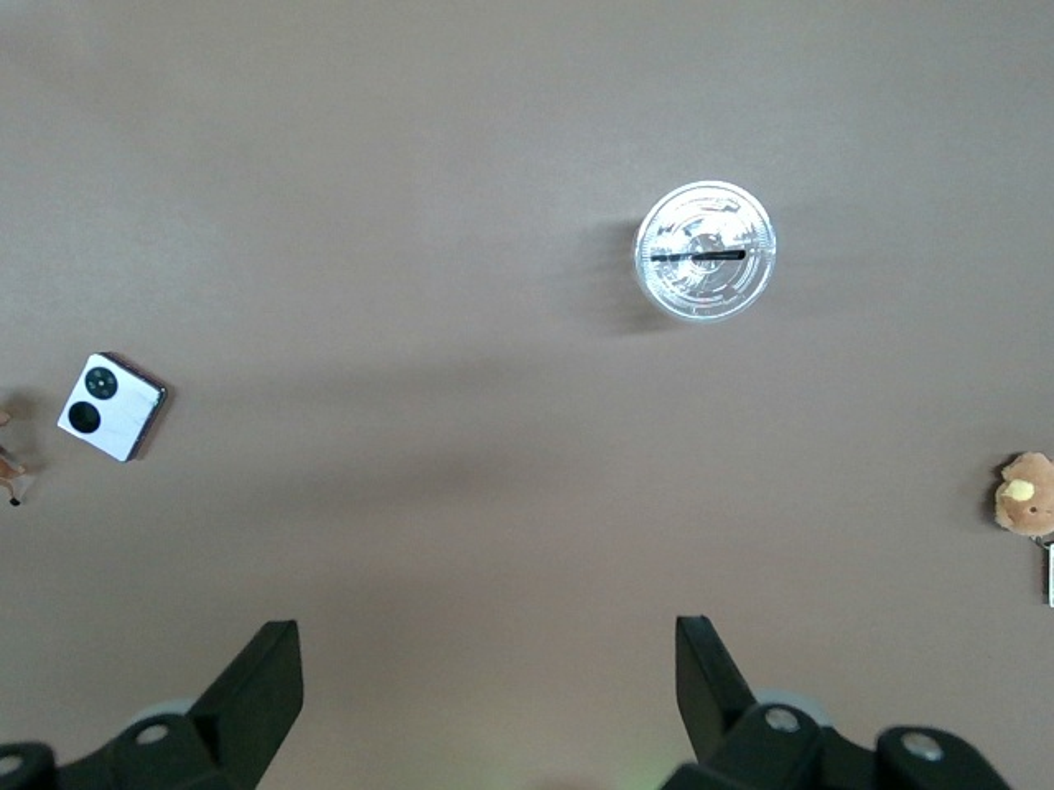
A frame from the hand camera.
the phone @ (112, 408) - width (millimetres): 78
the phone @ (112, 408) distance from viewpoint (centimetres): 60.2
